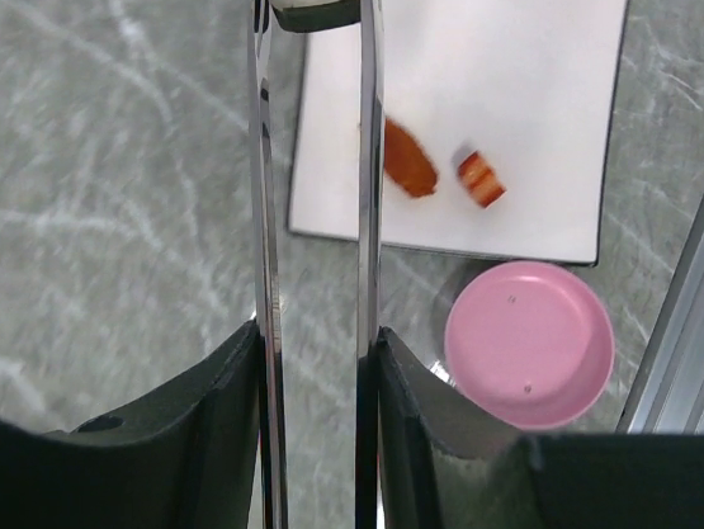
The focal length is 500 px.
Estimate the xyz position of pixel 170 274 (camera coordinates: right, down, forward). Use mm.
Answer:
(-133, 8, 361)

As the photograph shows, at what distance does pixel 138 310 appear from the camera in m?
0.362

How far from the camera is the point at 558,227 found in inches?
13.48

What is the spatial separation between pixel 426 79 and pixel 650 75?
163mm

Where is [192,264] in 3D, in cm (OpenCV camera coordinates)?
(-11.7, 0.0, 36.1)

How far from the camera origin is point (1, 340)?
1.185 feet

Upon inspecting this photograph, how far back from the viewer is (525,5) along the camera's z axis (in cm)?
34.4

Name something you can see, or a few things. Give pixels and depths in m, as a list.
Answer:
- shallow round pink dish (528, 341): 0.356 m
- flat white square plate (534, 83): 0.347 m

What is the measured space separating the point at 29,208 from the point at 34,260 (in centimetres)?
3.8

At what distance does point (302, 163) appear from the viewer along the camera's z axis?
34.0 centimetres

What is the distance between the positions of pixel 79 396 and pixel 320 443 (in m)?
0.184

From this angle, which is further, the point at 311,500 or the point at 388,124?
the point at 311,500

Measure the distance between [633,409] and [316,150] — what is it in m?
0.299

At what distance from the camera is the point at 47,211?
359mm

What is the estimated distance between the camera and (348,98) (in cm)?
34.6

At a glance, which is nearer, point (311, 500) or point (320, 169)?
point (320, 169)

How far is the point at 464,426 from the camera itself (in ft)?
0.249
